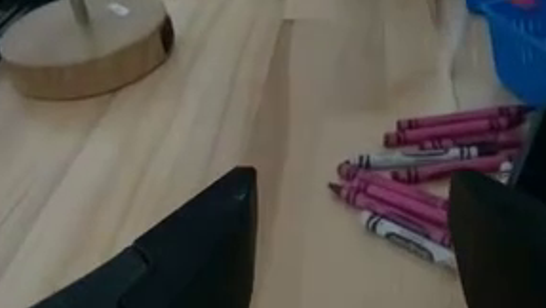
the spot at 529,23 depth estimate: 0.42 m.
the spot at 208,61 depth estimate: 0.51 m.
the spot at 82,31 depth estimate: 0.51 m.
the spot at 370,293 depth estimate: 0.30 m.
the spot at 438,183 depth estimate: 0.36 m.
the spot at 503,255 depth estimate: 0.09 m.
